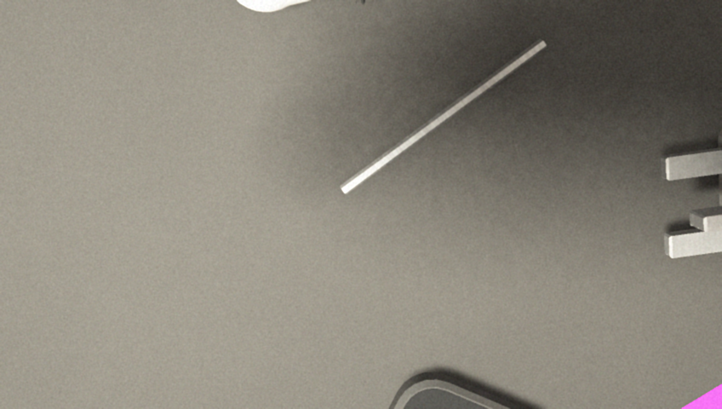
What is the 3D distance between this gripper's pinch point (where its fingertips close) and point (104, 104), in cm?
12.5

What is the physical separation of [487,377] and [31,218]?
13.9 centimetres

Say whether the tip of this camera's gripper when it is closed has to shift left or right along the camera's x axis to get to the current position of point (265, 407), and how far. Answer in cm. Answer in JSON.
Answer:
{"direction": "left", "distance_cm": 2.7}

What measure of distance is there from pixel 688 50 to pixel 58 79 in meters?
0.171

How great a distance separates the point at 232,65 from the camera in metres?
0.187

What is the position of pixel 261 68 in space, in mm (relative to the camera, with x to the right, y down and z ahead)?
(-27, -37, 187)

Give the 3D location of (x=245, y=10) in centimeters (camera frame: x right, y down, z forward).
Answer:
(-3.1, -5.1, 18.4)

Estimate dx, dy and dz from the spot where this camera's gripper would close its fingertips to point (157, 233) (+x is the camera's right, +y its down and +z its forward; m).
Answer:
(-0.055, -0.019, 0.099)

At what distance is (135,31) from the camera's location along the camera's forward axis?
0.184 metres

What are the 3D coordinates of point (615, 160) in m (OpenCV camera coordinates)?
(0.072, -0.012, 0.196)

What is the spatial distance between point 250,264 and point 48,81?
73 millimetres

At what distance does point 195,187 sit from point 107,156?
0.025 meters

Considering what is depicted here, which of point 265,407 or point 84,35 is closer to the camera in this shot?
point 84,35

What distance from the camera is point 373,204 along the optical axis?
196 millimetres

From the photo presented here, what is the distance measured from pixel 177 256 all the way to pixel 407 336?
70 mm

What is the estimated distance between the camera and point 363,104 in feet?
0.624

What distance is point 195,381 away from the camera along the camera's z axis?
0.672 ft

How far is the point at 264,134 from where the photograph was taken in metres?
0.191

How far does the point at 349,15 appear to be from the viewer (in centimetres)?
18.5

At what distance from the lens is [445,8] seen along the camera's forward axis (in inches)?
7.31

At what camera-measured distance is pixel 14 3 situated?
182 mm

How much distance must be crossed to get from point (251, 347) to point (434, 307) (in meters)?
0.055

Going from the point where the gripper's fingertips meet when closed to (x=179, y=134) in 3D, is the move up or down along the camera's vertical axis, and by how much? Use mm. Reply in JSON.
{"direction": "up", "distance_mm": 46}
